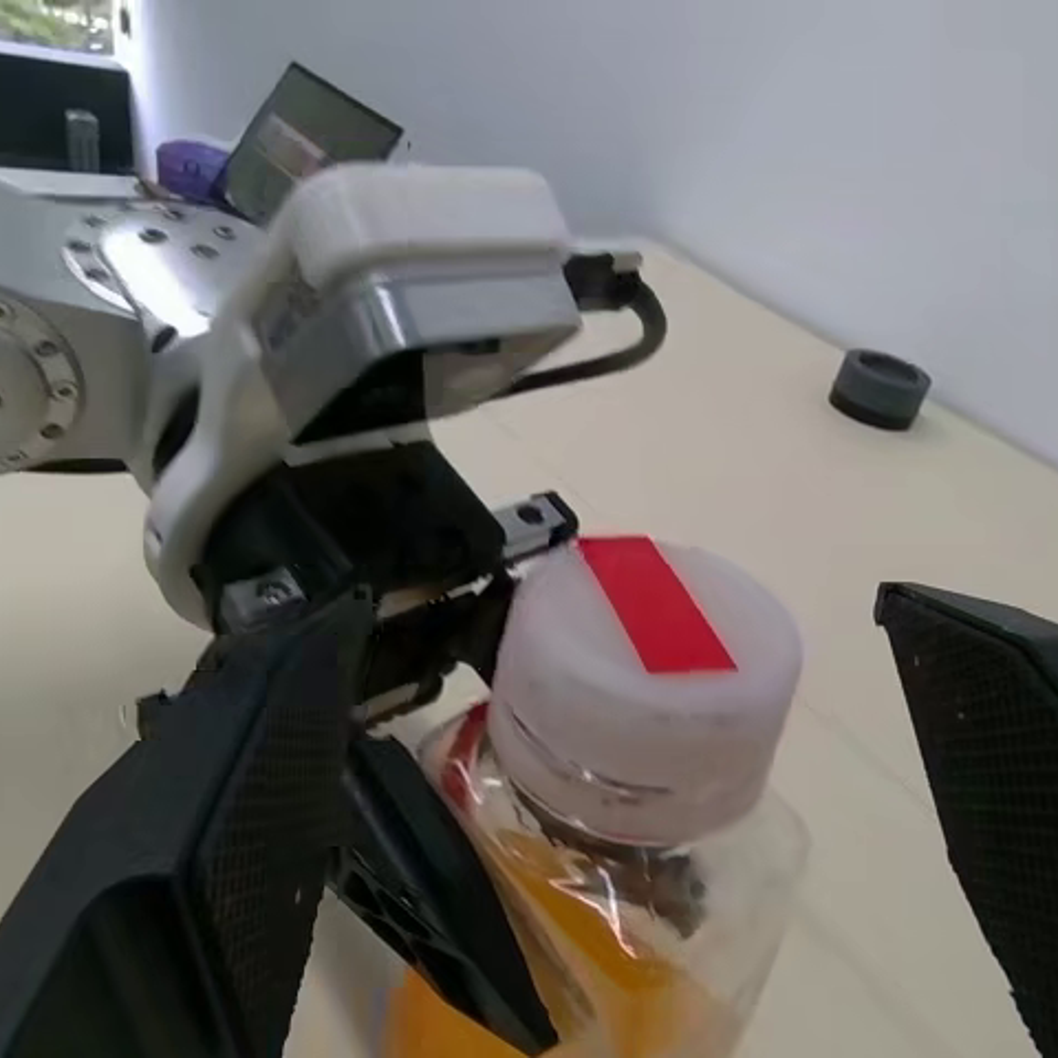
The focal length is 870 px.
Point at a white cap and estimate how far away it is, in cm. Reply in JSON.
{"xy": [649, 759], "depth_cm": 10.1}
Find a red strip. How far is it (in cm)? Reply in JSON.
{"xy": [668, 629], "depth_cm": 10.7}
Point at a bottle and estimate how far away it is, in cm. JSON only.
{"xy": [605, 783], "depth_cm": 10.4}
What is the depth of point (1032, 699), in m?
0.074
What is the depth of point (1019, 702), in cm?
7.6
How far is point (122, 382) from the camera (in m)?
0.194
